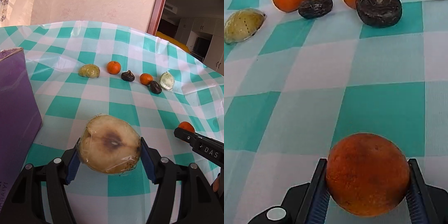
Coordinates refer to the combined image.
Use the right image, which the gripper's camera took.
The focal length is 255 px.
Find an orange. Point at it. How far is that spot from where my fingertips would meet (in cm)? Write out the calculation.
Where the fingertips would meet: at (369, 174), depth ~ 12.9 cm
Orange: at (368, 173), depth ~ 9.7 cm
Forward = object depth - fingertip depth = 9.7 - 12.9 = -3.2 cm
Right of the fingertips ~ -0.1 cm
Down from the fingertips ~ -0.9 cm
Distance = sqrt(forward**2 + right**2 + down**2) = sqrt((-3.2)**2 + (-0.1)**2 + (-0.9)**2) = 3.3 cm
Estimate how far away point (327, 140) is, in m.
0.159
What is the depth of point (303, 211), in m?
0.077
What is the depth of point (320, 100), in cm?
18.3
